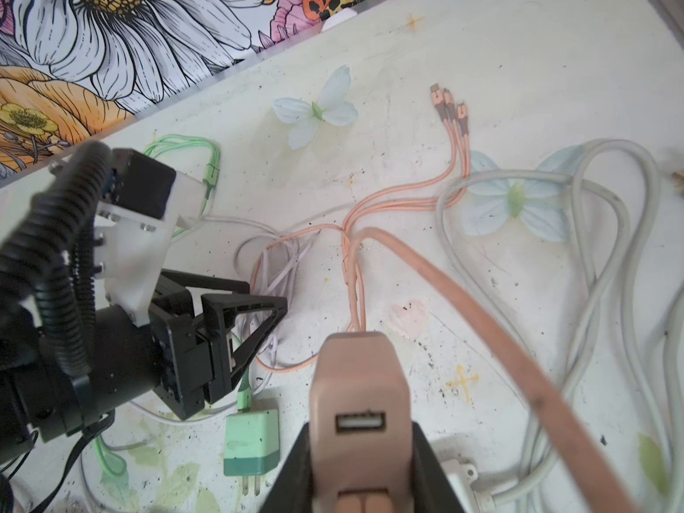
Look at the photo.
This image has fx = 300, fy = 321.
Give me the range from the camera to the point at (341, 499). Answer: 2.7 in.
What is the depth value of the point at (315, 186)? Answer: 13.0 in.
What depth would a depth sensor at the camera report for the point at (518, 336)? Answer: 8.7 in.
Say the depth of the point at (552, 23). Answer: 11.5 in.
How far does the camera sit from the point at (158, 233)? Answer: 7.3 in.
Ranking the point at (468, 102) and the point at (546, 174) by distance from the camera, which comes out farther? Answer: The point at (468, 102).
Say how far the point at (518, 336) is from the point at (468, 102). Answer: 8.6 in.
